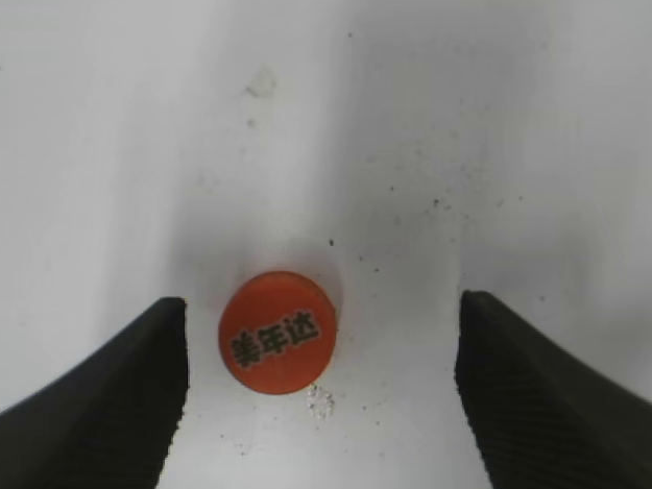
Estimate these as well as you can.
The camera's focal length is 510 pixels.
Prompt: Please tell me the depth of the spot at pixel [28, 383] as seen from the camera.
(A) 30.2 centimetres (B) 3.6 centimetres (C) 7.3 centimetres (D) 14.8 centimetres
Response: D

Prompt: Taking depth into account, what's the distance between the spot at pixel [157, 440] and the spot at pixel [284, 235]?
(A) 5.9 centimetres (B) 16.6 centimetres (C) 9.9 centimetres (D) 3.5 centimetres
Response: A

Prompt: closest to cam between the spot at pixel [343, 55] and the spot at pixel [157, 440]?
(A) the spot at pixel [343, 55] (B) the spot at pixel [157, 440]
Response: B

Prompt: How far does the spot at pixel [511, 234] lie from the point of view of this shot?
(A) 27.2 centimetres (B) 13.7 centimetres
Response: B

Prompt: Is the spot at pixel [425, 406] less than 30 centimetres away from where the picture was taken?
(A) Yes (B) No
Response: A

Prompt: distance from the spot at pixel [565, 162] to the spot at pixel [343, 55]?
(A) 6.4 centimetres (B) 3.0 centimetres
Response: A

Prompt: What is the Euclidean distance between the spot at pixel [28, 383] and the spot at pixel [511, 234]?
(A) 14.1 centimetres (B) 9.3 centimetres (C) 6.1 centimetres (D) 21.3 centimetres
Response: A

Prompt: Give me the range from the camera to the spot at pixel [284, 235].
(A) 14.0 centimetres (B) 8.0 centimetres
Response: A

